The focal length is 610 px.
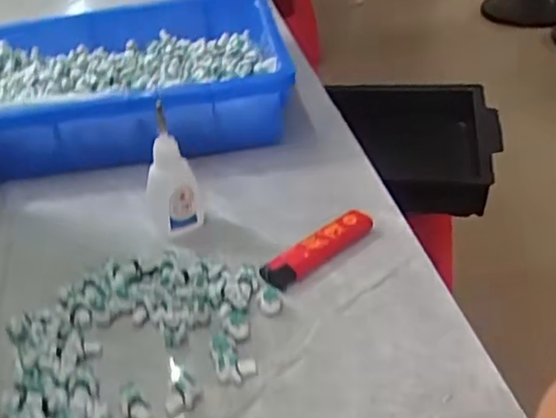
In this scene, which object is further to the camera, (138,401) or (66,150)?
(66,150)

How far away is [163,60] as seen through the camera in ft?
1.937

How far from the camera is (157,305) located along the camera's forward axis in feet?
1.092

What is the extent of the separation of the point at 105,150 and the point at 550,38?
2.615 meters

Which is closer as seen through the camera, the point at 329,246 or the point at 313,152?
the point at 329,246

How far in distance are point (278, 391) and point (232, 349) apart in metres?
0.031

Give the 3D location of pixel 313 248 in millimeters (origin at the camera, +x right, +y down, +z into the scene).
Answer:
(20, 24, 364)

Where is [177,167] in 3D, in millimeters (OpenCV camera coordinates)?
(-63, -26, 375)

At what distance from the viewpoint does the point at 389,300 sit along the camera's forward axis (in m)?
0.339

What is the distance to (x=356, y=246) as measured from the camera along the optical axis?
37.6 cm

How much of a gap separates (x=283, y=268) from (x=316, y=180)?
0.366 feet

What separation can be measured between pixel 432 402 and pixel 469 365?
2.9cm

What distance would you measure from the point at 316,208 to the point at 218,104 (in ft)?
0.347

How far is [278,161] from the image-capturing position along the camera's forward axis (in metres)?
0.467

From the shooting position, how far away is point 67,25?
0.634 metres

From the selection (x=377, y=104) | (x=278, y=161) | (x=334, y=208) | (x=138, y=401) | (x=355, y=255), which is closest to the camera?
(x=138, y=401)

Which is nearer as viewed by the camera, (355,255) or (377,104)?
(355,255)

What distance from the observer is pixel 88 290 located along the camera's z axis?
1.134ft

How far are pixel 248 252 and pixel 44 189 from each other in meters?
0.187

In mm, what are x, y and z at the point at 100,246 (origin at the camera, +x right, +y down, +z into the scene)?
(-114, 24, 380)

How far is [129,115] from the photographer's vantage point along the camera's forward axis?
17.45 inches

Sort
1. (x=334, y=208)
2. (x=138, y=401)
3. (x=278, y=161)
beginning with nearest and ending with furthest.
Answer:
(x=138, y=401) → (x=334, y=208) → (x=278, y=161)

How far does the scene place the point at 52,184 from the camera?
0.464 metres
